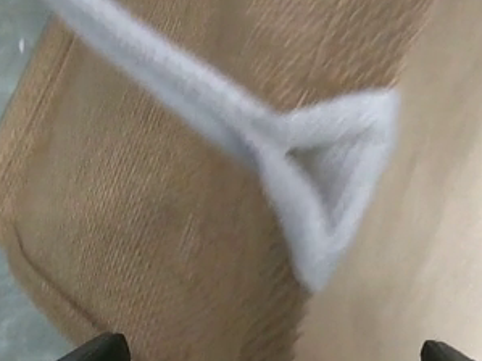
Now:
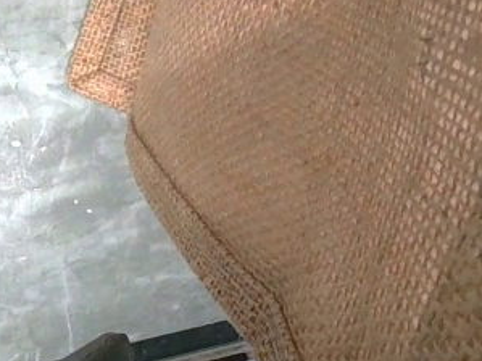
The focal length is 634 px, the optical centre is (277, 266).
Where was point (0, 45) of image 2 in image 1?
out of view
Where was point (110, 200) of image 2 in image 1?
out of view
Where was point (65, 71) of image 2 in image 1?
out of view
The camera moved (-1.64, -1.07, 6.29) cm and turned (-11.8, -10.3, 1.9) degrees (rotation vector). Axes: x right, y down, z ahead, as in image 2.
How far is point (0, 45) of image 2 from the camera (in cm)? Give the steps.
In image 1: out of view, so can't triangulate
Depth ≈ 24.5 cm
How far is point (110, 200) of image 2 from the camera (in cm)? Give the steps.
In image 1: out of view, so can't triangulate
Depth ≈ 29.5 cm
